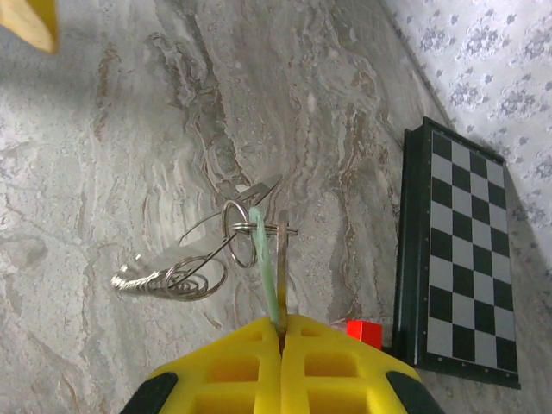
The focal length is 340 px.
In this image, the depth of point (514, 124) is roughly 54.4 cm.
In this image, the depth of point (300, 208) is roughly 42.5 cm.
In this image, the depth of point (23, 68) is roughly 33.8 cm.
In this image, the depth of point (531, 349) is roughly 52.7 cm.
